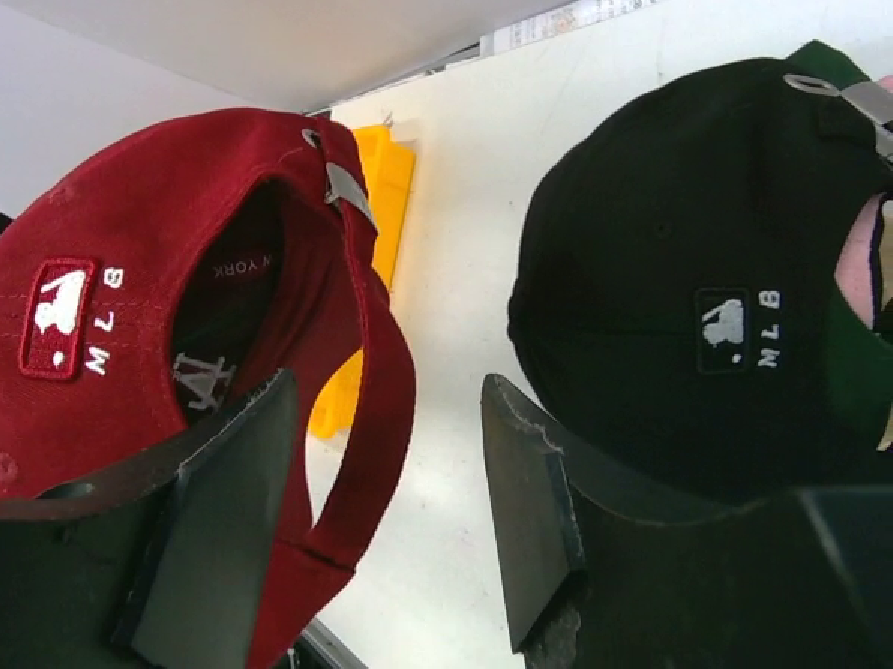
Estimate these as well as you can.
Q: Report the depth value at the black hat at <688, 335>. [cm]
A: 19.8 cm
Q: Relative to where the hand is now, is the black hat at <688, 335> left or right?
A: right
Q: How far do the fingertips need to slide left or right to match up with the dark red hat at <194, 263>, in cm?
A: left: 4.7 cm
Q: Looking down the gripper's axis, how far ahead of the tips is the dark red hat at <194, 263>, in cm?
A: 1.9 cm
